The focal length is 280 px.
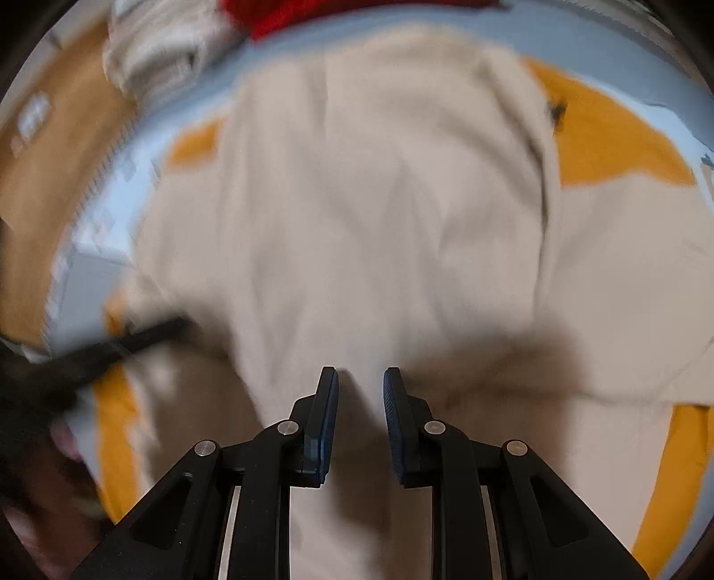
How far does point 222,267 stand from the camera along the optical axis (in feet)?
0.493

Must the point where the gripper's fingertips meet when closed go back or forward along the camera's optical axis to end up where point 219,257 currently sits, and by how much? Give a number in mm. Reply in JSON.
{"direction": "forward", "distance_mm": 26}

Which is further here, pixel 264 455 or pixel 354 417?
pixel 354 417

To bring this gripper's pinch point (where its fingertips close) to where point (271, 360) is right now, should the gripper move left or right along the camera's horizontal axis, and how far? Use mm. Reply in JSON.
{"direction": "left", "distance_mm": 44}

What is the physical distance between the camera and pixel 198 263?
170 millimetres

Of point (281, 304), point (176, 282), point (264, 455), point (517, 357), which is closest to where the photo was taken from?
point (264, 455)

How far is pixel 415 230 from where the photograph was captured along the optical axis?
11.5 cm

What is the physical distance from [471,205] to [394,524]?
0.486 feet

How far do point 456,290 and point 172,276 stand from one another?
19.8 cm

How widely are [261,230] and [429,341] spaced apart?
0.105m

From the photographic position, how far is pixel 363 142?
0.130 metres

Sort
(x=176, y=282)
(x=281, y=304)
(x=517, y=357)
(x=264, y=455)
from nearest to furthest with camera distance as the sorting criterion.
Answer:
(x=264, y=455) → (x=517, y=357) → (x=281, y=304) → (x=176, y=282)

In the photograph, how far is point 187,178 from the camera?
7.81 inches

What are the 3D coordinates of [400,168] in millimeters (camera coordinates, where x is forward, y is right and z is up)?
(121, 20, 66)

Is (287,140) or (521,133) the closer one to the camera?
(521,133)

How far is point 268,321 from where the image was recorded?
0.428ft

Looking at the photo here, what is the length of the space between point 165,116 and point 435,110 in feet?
2.219

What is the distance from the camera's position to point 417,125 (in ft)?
0.405

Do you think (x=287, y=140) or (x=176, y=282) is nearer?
(x=287, y=140)

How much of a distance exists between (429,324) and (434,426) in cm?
4.5

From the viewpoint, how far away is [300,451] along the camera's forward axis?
0.234ft

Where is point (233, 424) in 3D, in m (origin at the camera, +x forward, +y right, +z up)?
(0.132, -0.070, -0.068)

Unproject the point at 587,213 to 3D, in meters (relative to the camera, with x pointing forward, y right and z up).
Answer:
(0.096, 0.114, 0.045)

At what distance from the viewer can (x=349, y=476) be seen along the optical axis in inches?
4.25

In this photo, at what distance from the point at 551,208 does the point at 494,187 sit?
30 millimetres

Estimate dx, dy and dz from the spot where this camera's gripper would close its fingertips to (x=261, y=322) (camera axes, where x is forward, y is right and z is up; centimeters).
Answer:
(0.3, -4.9, 2.7)

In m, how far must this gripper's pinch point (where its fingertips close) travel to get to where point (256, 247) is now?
0.088
